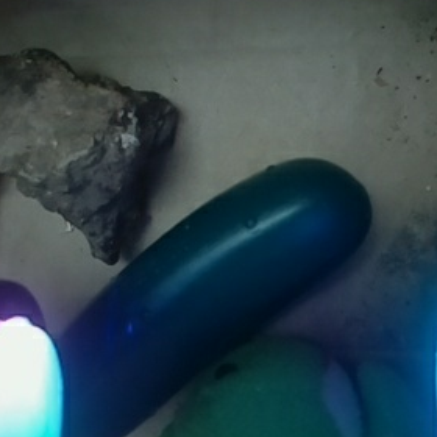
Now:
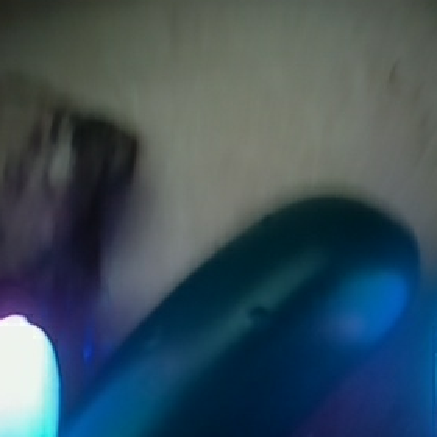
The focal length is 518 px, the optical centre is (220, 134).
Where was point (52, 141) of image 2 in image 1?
[123, 114]
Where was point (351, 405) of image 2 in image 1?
[318, 312]
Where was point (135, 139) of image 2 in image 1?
[178, 110]
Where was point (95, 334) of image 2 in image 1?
[139, 247]
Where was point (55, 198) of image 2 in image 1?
[126, 158]
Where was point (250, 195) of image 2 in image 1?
[260, 157]
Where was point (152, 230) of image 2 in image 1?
[185, 176]
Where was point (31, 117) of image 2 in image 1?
[112, 100]
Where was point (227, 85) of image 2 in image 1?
[249, 71]
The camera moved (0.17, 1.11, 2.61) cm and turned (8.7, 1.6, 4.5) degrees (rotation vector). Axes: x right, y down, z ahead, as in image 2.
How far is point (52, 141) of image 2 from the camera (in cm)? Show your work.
Same point in image 1: (123, 114)
Lens distortion: small
Without the rotation = (123, 114) rotated by (-8.7, -1.6, -4.5) degrees = (109, 201)
Disparity in y = 201 − 141 = 60 px
Pixels from centre = 201 − 134 = 67 px
Depth = (focal length × move down − pixels from centre × move ahead) / disparity = (518 × 1.11 − 67 × 2.61) / 60 = (574.98 − 174.87) / 60 = 400.11 / 60 = 6.7 cm
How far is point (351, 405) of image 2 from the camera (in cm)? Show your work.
Same point in image 1: (318, 312)
Lens distortion: too large to triangulate
Depth ≈ 7.6 cm
